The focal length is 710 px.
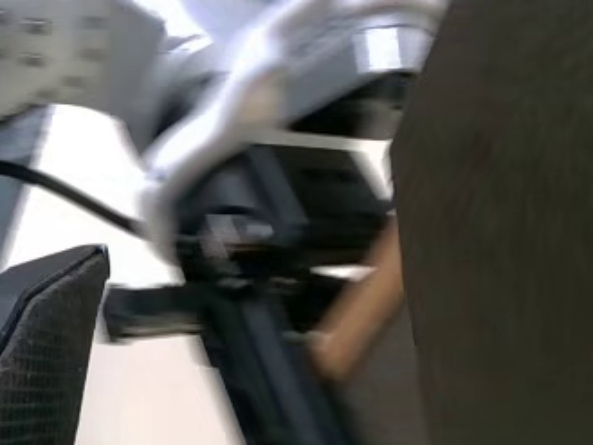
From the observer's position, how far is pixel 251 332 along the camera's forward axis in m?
0.163

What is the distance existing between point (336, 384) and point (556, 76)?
8.7cm

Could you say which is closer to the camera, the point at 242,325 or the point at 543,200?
the point at 543,200

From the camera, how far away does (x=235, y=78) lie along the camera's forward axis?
176mm

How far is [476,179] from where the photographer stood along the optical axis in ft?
0.318

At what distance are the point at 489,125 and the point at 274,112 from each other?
0.087m

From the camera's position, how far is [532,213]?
90 mm

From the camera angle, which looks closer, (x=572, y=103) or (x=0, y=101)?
(x=572, y=103)

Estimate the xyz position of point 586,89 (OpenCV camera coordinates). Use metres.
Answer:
(0.032, -0.015, 0.079)

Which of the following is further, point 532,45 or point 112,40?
point 112,40

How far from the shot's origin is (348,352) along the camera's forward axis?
14.8cm

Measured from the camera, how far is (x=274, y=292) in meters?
0.168

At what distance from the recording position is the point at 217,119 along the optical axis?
0.178m

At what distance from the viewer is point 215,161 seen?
181 millimetres

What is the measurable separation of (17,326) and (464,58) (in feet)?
0.210

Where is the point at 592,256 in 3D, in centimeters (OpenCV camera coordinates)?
(3.5, 0.4, 8.5)

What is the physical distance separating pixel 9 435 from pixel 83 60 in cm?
18.2

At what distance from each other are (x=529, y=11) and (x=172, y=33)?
162mm

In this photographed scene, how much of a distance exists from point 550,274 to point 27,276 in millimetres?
65

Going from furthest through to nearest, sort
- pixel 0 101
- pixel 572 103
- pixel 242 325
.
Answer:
pixel 0 101
pixel 242 325
pixel 572 103

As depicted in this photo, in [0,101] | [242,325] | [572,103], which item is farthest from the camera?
[0,101]

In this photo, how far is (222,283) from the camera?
6.81 inches

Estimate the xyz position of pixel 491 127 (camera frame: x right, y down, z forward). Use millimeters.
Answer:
(25, -12, 92)
